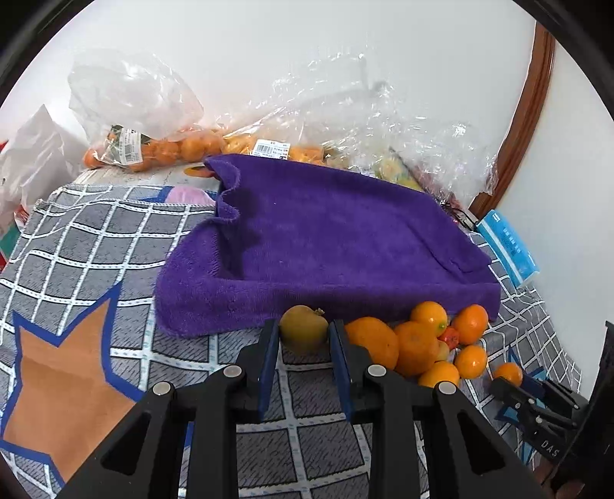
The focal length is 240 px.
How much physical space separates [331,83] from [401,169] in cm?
18.9

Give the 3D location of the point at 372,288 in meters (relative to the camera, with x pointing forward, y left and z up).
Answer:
(0.160, -0.049, -0.015)

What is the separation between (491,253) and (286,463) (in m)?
0.453

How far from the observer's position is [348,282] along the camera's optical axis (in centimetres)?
20.3

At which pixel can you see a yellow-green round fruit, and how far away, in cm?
(303, 330), 11.4 cm

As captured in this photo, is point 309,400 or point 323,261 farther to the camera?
point 323,261

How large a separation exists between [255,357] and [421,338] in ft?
0.388

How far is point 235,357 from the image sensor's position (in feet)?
0.444

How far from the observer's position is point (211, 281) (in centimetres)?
12.6

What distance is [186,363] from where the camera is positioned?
0.119m

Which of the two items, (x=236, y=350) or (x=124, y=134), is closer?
(x=236, y=350)

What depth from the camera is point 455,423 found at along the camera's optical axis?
4.5 cm

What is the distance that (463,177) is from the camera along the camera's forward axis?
0.416m

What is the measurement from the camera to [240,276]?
0.572 ft

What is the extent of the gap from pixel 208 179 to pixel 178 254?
0.584 feet

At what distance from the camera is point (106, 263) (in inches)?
5.81

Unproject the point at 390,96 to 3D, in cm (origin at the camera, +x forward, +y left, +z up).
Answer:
(34.7, -16.9, 32.9)

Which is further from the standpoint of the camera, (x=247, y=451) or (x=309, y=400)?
(x=309, y=400)
